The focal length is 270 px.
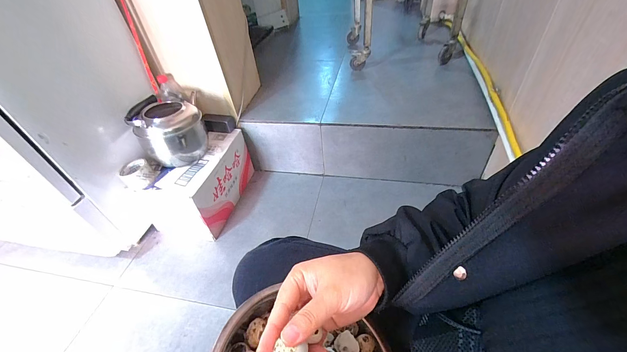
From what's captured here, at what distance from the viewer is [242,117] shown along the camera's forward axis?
1206mm

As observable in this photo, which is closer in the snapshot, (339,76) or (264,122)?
(264,122)

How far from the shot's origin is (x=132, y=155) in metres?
0.945

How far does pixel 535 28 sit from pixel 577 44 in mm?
213

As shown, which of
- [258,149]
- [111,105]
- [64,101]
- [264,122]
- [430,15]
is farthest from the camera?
[430,15]

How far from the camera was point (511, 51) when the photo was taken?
32.85 inches

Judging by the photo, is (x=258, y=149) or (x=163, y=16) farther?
(x=258, y=149)

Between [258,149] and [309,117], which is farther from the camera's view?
[258,149]

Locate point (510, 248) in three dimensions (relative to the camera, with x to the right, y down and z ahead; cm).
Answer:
(13.8, 5.1, 19.2)

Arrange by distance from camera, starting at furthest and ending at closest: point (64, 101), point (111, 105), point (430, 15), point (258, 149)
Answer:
point (430, 15)
point (258, 149)
point (111, 105)
point (64, 101)

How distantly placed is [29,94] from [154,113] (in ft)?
1.047

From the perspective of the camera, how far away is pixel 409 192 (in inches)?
44.75

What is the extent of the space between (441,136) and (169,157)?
0.980 m

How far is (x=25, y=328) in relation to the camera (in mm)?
904

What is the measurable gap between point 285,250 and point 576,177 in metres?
0.351

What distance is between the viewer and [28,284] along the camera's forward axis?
100.1 centimetres

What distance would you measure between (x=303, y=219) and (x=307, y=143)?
31.7cm

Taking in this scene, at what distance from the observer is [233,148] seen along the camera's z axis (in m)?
1.122

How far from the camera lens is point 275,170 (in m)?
1.333

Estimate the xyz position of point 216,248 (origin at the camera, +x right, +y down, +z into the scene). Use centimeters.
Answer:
(-35.7, 26.7, 101.1)

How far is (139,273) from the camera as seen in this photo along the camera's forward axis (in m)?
0.967

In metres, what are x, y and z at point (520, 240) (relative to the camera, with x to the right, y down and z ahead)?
(0.141, 0.044, 0.187)

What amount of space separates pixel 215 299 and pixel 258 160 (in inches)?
26.29
